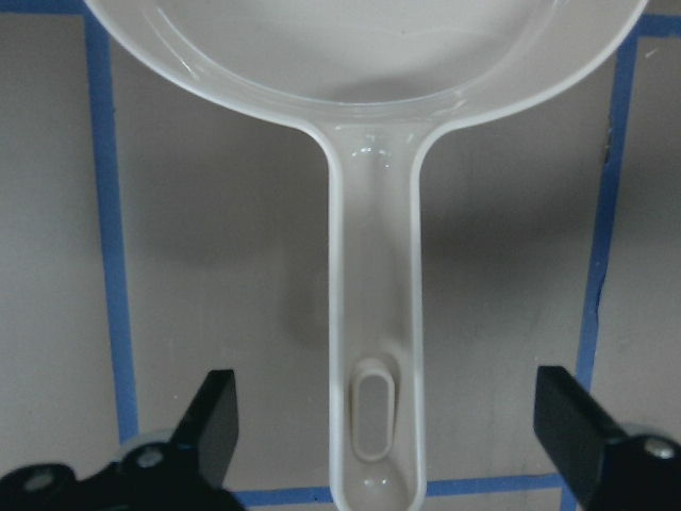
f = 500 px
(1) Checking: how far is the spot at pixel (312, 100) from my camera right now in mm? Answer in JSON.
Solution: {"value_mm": 221}
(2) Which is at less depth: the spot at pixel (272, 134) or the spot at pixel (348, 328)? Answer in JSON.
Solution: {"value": "spot at pixel (348, 328)"}
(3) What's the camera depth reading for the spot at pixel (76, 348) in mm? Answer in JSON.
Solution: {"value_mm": 240}
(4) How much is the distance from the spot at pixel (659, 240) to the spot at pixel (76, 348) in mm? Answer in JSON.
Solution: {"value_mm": 296}
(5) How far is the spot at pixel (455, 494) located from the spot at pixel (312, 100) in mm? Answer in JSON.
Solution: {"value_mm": 222}
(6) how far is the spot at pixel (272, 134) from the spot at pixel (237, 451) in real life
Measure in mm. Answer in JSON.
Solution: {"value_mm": 162}
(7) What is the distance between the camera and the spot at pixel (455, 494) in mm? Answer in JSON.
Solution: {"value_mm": 276}
